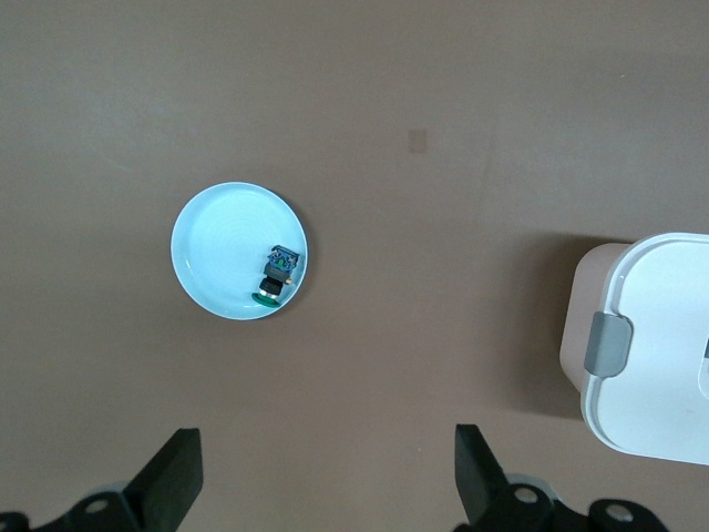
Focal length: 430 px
Prompt: what depth is point (599, 27) at
A. 0.73 m
B. 0.52 m
Response: B

Prompt: How distant is point (599, 27) from point (212, 490)?
A. 1.68 m
B. 0.83 m
Response: B

Prompt: What depth does the camera see point (400, 130) at?
A. 1.09 m
B. 0.28 m
C. 2.16 m
D. 0.55 m
Response: D

Prompt: Compute the depth of point (462, 468) in camera coordinates.
A. 0.29 m
B. 0.14 m
C. 0.42 m
D. 0.20 m
Response: B

Prompt: I'm trying to figure out if point (212, 490) or point (317, 85) is closer to the camera. Which?
A. point (212, 490)
B. point (317, 85)
Response: B

Prompt: Determine whether point (176, 356) is positioned at a distance of less than 1.4 m from the camera.
A. Yes
B. No
Response: A

Prompt: I want to know how far point (109, 180) is from the camera.
A. 0.28 m
B. 0.59 m
C. 0.13 m
D. 1.22 m
Response: B

Prompt: How far is point (462, 468) away from point (176, 356)?
A. 0.57 m
B. 0.93 m
Response: A

